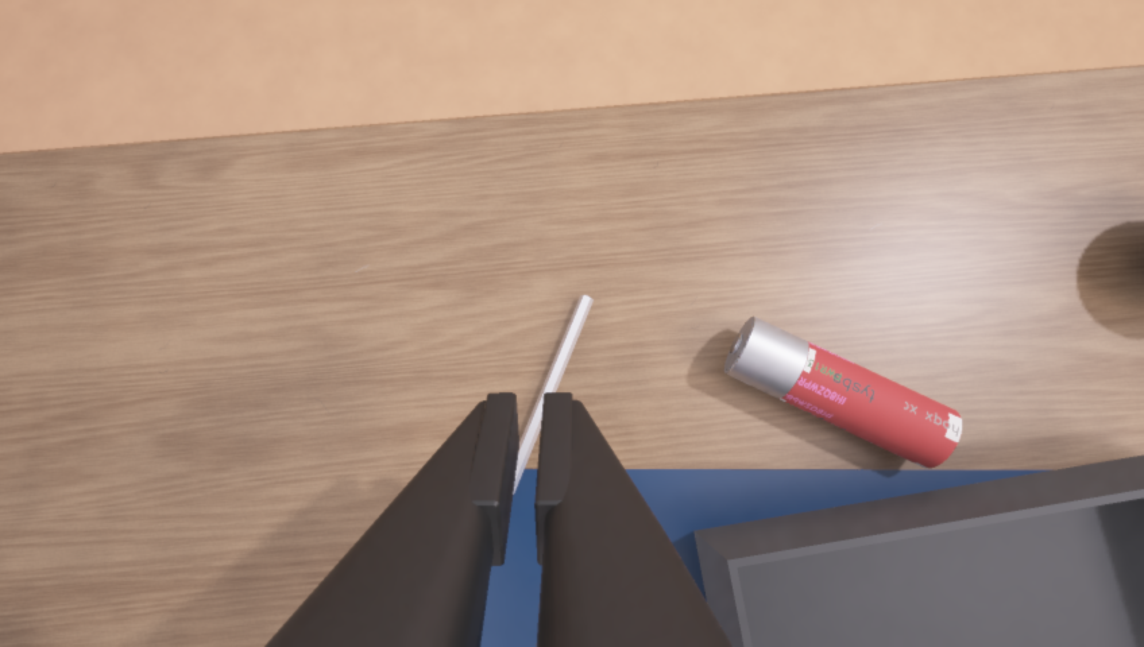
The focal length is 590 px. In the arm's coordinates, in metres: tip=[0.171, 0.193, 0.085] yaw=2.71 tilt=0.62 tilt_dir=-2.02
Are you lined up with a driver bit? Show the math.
Driver bit: pixel (552, 382)
Where the gripper would land if it went straight down: (544, 420)
Error right in the picture ≈ 0.003 m
Error up in the picture ≈ 0.012 m
Picture right, in the arm's axes = (cos(yaw), sin(yaw)) = (cos(2.71), sin(2.71)) = (-0.908, 0.418)
Picture up, in the arm's axes = (-sin(yaw), cos(yaw)) = (-0.418, -0.908)
Move = error right × picture right + error up × picture up = 0.003 × (-0.908, 0.418) + 0.012 × (-0.418, -0.908) = (-0.008, -0.010) m
New position = tip + move = (0.171, 0.193) + (-0.008, -0.010) = (0.163, 0.183) m
Distance to move = √((-0.008)² + (-0.010)²) = 0.013 m
Lined up (within 0.02 m)? 0.013 < 0.02, so yes
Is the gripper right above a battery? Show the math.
Battery: pixel (843, 394)
Where the gripper would land if it went straight down: (544, 420)
Error right in the picture ≈ 0.092 m
Error up in the picture ≈ 0.007 m
Picture right, in the arm's axes = (cos(yaw), sin(yaw)) = (cos(2.71), sin(2.71)) = (-0.908, 0.418)
Picture up, in the arm's axes = (-sin(yaw), cos(yaw)) = (-0.418, -0.908)
Move = error right × picture right + error up × picture up = 0.092 × (-0.908, 0.418) + 0.007 × (-0.418, -0.908) = (-0.086, 0.032) m
New position = tip + move = (0.171, 0.193) + (-0.086, 0.032) = (0.085, 0.225) m
Distance to move = √((-0.086)² + 0.032²) = 0.092 m
Lined up (within 0.02 m)? 0.092 ≥ 0.02, so no
